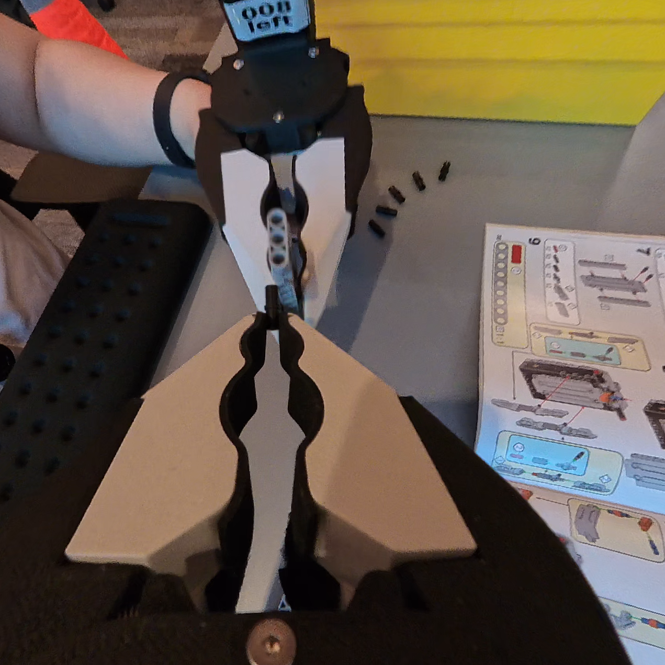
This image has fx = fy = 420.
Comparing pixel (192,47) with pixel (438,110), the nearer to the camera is pixel (438,110).
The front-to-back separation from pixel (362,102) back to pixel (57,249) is 7.3 in.
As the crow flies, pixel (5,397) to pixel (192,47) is 75.5 in.
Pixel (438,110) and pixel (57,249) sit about 15.2 in from each other.
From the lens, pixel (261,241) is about 8.0 in away.
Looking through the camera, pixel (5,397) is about 10.1 in away.
